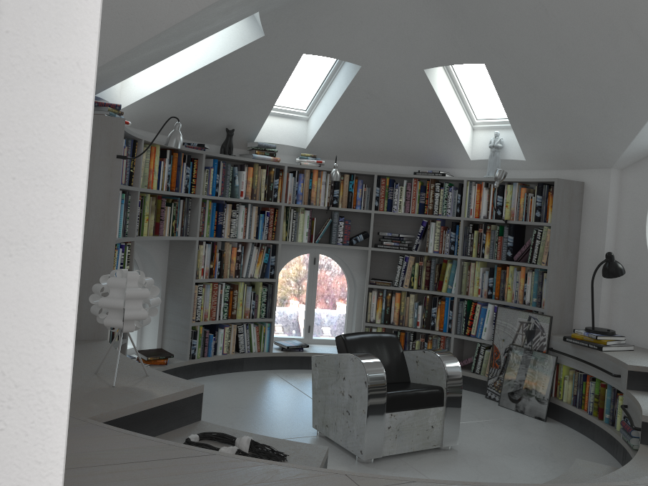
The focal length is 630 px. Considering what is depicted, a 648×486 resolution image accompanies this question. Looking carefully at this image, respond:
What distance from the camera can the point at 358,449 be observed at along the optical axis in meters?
4.11

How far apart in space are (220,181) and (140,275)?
285 cm

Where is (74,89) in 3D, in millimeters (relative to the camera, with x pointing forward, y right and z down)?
(1083, -429, -263)

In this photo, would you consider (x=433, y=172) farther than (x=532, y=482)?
Yes

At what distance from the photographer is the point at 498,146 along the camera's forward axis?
19.9 feet

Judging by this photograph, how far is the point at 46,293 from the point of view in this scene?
1089mm

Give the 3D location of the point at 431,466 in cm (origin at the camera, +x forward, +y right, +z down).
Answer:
(416, 70, 144)

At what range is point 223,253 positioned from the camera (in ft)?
19.5

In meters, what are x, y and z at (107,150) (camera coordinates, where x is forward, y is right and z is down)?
(3.84, -1.31, -0.56)

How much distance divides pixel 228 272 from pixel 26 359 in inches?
196

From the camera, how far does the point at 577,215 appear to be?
18.5 feet

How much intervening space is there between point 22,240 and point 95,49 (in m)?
0.35

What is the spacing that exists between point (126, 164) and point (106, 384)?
82.2 inches

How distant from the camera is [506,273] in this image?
598cm

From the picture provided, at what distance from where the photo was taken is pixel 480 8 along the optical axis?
182 inches

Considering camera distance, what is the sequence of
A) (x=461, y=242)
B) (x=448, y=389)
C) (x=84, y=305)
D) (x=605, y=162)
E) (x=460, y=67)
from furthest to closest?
(x=460, y=67) > (x=461, y=242) > (x=605, y=162) > (x=448, y=389) > (x=84, y=305)

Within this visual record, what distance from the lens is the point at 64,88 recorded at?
108 cm

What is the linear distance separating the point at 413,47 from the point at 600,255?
2.42 m

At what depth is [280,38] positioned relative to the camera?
5006mm

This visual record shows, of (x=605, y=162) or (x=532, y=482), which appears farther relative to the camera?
(x=605, y=162)

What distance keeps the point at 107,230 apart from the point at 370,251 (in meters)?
3.16

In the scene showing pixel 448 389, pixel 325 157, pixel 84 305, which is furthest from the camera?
pixel 325 157

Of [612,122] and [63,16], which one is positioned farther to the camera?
[612,122]
